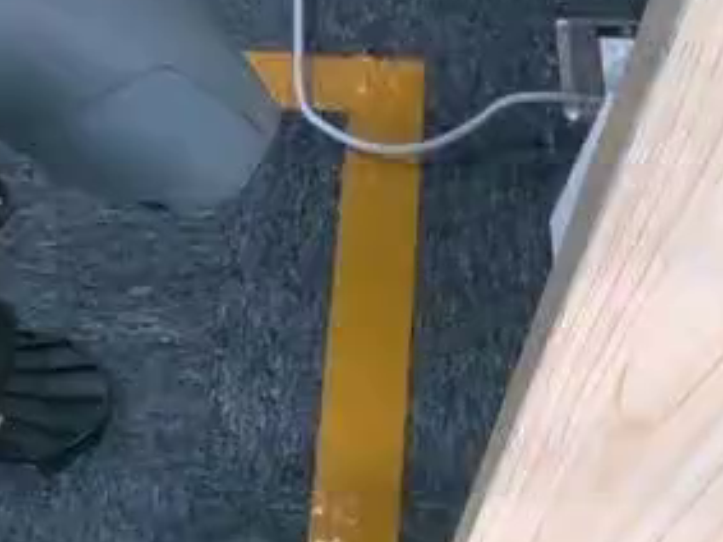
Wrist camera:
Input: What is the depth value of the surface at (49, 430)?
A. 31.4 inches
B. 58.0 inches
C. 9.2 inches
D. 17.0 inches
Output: A.
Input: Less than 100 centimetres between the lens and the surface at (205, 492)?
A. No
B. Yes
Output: B.
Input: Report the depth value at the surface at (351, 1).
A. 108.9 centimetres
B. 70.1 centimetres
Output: A.
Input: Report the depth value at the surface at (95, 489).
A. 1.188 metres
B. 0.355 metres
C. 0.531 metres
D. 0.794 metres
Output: D.
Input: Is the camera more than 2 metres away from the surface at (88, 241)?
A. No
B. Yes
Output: A.
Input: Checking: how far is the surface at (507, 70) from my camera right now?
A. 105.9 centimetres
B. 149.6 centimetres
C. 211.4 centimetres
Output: A.
